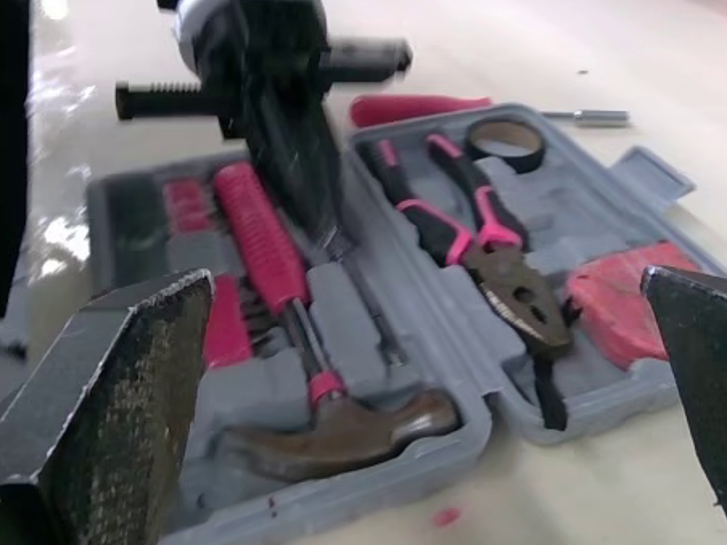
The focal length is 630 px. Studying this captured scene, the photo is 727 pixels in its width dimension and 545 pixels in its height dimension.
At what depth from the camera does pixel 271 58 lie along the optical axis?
0.240m

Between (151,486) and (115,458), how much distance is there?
0.035 ft

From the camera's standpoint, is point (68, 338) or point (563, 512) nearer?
point (68, 338)

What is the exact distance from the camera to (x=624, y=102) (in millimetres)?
403

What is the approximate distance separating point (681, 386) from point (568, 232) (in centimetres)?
20.6

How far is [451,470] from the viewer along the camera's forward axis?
203 mm

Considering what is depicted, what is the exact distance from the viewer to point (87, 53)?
470mm

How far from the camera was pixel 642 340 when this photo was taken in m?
0.232

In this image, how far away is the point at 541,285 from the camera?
0.844 feet

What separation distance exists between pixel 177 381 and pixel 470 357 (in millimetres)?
159

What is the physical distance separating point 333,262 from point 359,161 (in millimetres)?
72

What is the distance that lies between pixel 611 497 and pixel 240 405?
128mm

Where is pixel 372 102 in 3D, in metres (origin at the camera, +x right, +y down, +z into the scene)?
(0.005, -0.101, 0.369)

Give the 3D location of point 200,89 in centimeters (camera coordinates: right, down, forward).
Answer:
(-6.9, -7.7, 26.1)

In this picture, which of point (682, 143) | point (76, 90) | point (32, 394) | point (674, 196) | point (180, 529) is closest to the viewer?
point (32, 394)

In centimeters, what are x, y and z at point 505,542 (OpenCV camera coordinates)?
(4.4, 8.4, 19.7)

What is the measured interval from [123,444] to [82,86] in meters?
0.426

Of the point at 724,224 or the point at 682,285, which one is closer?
the point at 682,285

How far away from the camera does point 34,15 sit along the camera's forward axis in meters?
0.533

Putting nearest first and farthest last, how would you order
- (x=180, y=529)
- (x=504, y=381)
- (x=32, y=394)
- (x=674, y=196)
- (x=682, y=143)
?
1. (x=32, y=394)
2. (x=180, y=529)
3. (x=504, y=381)
4. (x=674, y=196)
5. (x=682, y=143)

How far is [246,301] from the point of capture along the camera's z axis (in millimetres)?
256

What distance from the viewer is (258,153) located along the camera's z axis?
24.4 centimetres

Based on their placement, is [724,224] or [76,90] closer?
[724,224]
